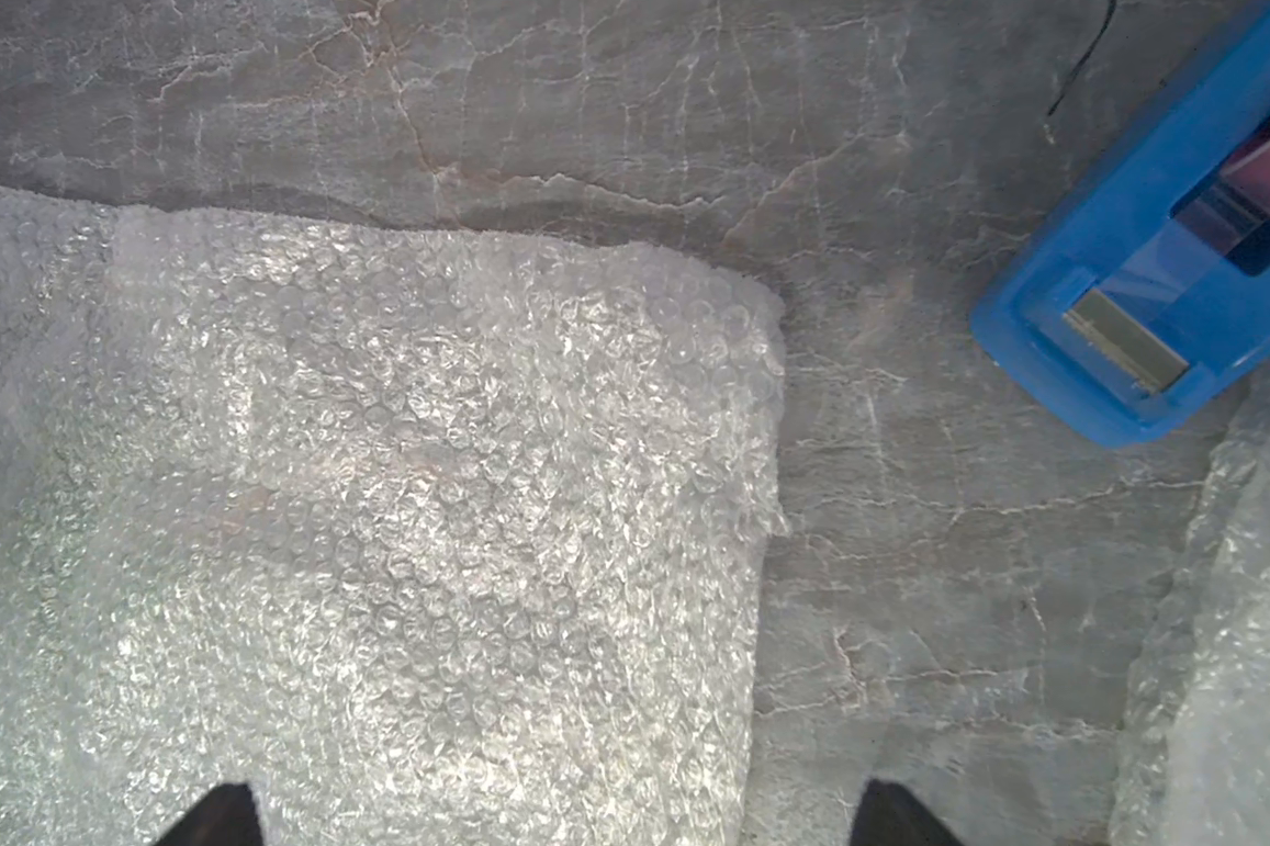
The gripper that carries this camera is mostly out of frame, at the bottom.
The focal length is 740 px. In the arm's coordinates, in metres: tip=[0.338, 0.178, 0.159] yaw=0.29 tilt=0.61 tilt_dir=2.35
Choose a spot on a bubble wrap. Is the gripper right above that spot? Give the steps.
Bubble wrap: at (327, 506)
Going straight down, the gripper lands at: (697, 622)
Error right in the image ≈ -0.139 m
Error up in the image ≈ 0.030 m
Image right, in the arm's axes = (cos(yaw), sin(yaw)) = (cos(0.29), sin(0.29)) = (0.958, 0.286)
Image up, in the arm's axes = (-sin(yaw), cos(yaw)) = (-0.286, 0.958)
Move = error right × image right + error up × image up = -0.139 × (0.958, 0.286) + 0.030 × (-0.286, 0.958) = (-0.142, -0.011) m
Target = tip + move = (0.338, 0.178) + (-0.142, -0.011) = (0.196, 0.167) m
Length of the move = √((-0.142)² + (-0.011)²) = 0.142 m
Lined up (within 0.02 m)? 0.142 ≥ 0.02, so no
